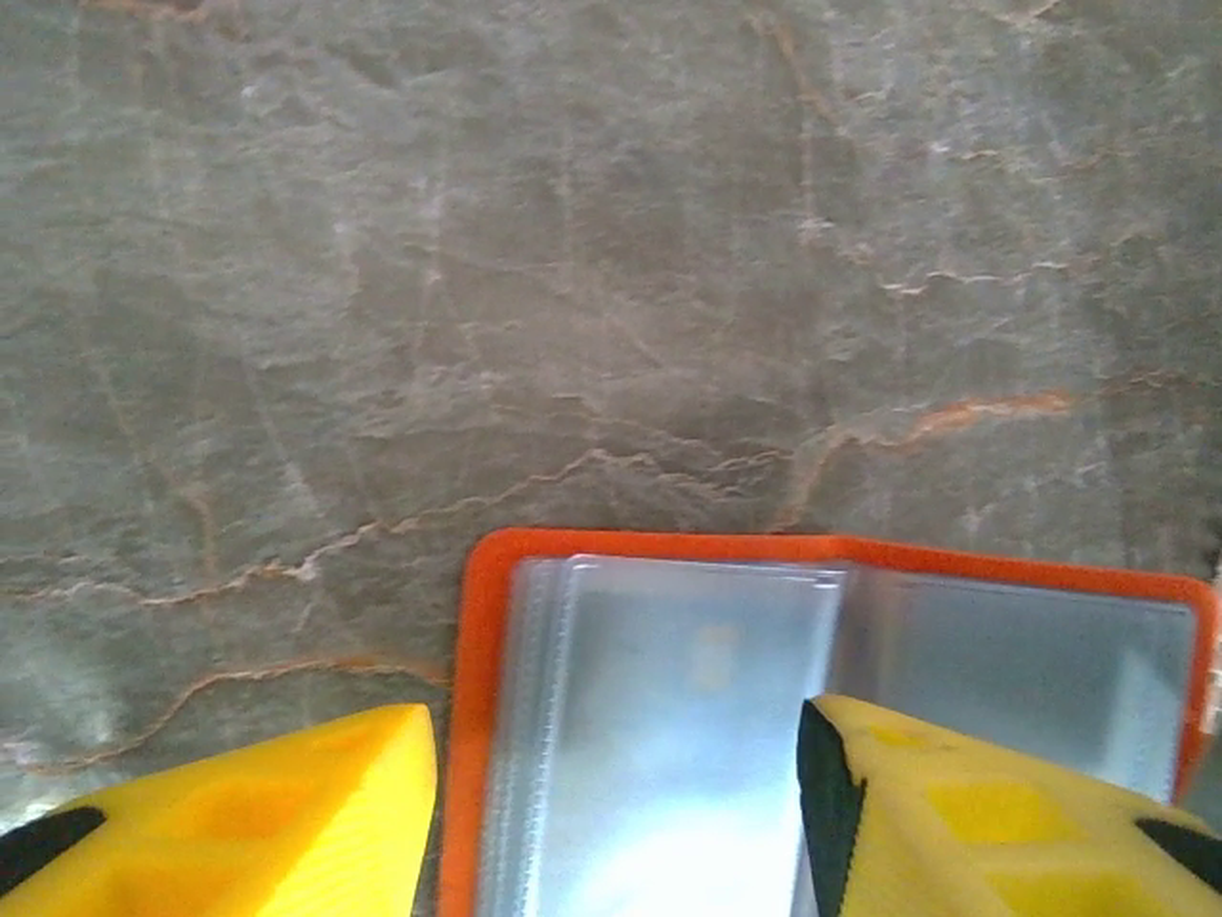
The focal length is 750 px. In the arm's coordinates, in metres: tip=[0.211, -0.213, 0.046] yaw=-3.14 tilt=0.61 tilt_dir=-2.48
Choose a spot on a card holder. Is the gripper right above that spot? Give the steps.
Card holder: pixel (764, 671)
Going straight down, the gripper lands at: (530, 671)
Offset right in the image ≈ 0.042 m
Offset up in the image ≈ -0.006 m
Image right, in the arm's axes = (cos(yaw), sin(yaw)) = (cos(-3.14), sin(-3.14)) = (-1.000, -0.002)
Image up, in the arm's axes = (-sin(yaw), cos(yaw)) = (0.002, -1.000)
Move = offset right * image right + offset up * image up = 0.042 * (-1.000, -0.002) + (-0.006) * (0.002, -1.000) = (-0.042, 0.006) m
New position = tip + move = (0.211, -0.213) + (-0.042, 0.006) = (0.169, -0.207) m
Distance to move = sqrt((-0.042)^2 + 0.006^2) = 0.042 m
Lined up (within 0.02 m)? 0.042 >= 0.02, so no
